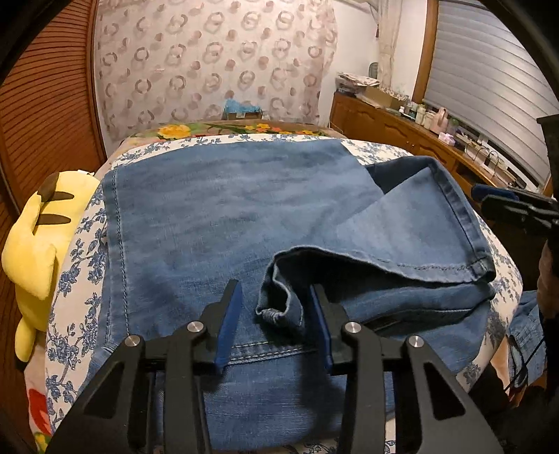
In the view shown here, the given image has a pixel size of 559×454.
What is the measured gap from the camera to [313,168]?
0.203m

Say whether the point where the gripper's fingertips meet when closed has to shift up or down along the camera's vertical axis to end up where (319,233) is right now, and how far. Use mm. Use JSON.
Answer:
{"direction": "up", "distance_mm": 36}

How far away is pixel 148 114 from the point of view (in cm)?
143.6

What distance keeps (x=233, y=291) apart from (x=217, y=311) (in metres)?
0.018

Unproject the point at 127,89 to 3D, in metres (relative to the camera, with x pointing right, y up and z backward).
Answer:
(-1.239, 1.223, -1.191)

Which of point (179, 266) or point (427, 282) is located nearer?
point (427, 282)

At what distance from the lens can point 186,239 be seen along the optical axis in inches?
5.63

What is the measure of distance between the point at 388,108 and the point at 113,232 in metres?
1.890

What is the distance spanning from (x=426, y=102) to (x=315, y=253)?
210.2cm

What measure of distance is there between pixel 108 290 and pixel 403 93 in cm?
226.5

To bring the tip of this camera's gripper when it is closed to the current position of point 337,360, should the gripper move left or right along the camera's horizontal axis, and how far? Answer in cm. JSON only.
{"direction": "right", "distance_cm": 2.1}

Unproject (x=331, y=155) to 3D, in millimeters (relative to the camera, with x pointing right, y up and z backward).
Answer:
(61, 85, -217)

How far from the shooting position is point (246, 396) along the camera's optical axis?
8.3 cm

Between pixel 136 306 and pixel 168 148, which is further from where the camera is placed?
pixel 168 148

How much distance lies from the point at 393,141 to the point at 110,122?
7.806 feet

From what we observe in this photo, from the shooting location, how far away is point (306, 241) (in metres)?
0.146

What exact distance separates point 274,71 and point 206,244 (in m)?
2.013

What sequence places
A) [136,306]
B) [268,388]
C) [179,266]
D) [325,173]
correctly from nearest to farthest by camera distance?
[268,388]
[136,306]
[179,266]
[325,173]

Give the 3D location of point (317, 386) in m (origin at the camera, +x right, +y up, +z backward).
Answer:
(0.022, -0.077, -0.088)

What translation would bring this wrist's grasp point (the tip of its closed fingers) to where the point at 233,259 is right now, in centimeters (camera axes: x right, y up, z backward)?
(-2.6, 1.9, -0.6)

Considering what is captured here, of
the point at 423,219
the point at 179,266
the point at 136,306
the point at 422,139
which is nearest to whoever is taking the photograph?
the point at 136,306

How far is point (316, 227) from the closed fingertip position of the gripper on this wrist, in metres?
0.057

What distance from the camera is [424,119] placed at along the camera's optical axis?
48.56 inches

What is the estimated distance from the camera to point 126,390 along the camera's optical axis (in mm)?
40

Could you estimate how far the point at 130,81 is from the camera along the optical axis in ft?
3.779

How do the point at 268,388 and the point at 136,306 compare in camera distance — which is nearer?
the point at 268,388

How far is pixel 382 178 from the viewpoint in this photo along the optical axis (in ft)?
0.705
